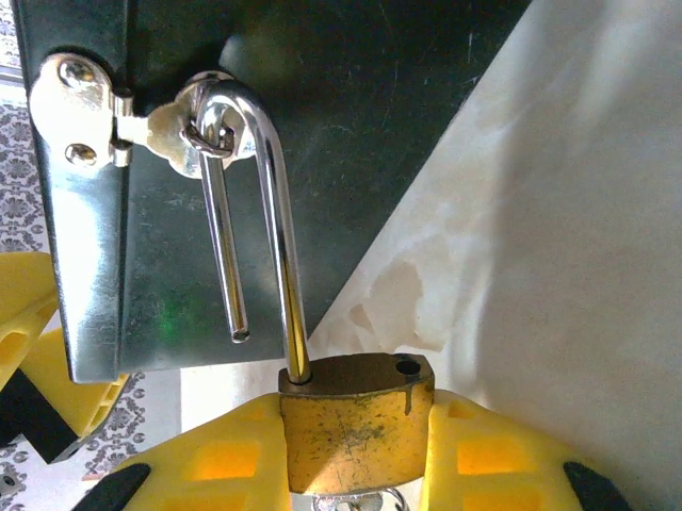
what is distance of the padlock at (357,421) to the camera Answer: 8.0 centimeters
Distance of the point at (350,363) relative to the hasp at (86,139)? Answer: 6.6 centimeters
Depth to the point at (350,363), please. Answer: 9.0 centimeters
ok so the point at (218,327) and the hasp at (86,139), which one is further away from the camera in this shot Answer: The point at (218,327)
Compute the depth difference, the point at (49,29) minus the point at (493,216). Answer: -2.7 centimeters
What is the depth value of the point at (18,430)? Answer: 19.3 centimeters
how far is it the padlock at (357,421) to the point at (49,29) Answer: 8.3 centimeters
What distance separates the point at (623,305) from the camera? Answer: 6.7 centimeters
